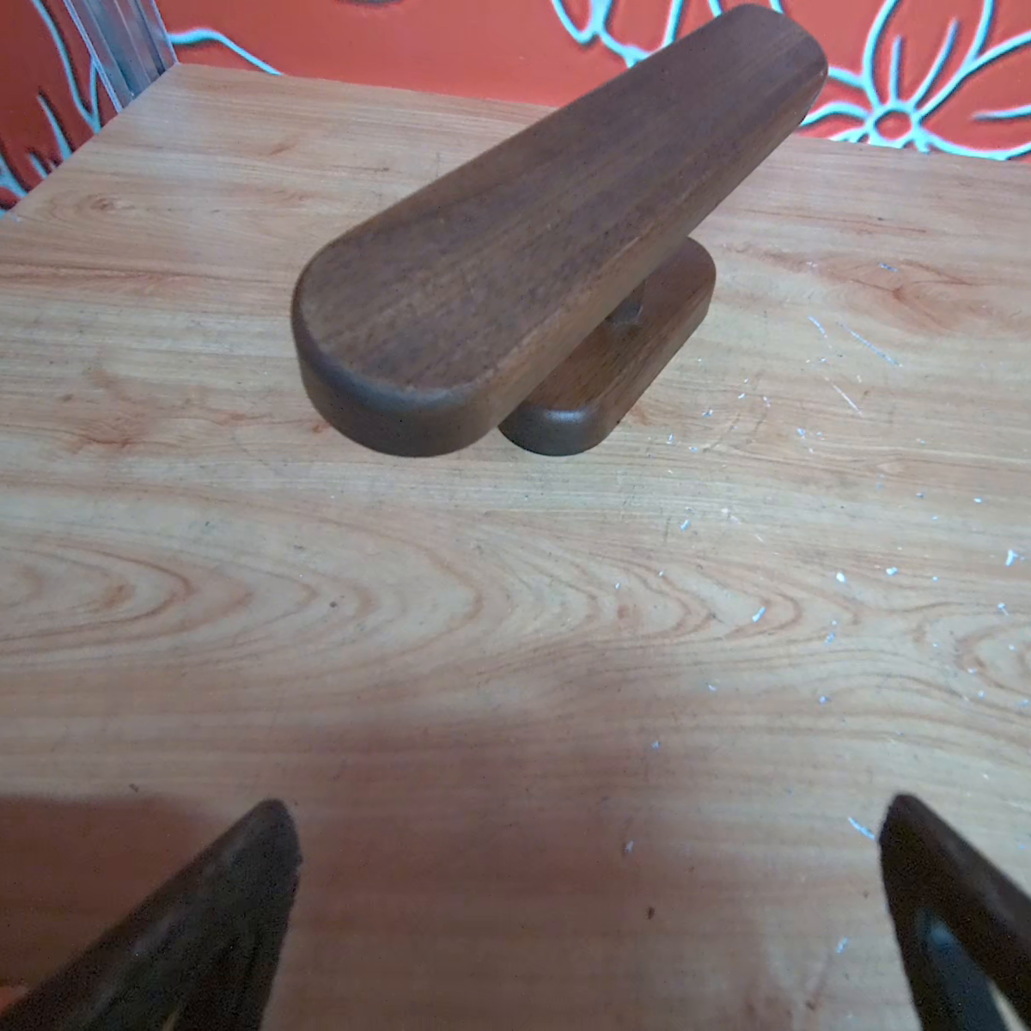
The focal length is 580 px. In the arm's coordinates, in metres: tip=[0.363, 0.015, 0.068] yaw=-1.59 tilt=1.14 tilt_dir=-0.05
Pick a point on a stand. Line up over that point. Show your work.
Stand: pixel (533, 241)
Where the gripper would land: (569, 874)
Gap right in the image ≈ -0.014 m
Gap up in the image ≈ 0.117 m
Image right, in the arm's axes = (cos(yaw), sin(yaw)) = (cos(-1.59), sin(-1.59)) = (-0.019, -1.000)
Image up, in the arm's axes = (-sin(yaw), cos(yaw)) = (1.000, -0.019)
Move = gap right · image right + gap up · image up = -0.014 · (-0.019, -1.000) + 0.117 · (1.000, -0.019) = (0.117, 0.012) m
Goal = tip + move = (0.363, 0.015) + (0.117, 0.012) = (0.480, 0.027) m
Length of the move = √(0.117² + 0.012²) = 0.118 m
Lined up to begin with (within 0.02 m)? 0.118 ≥ 0.02, so no
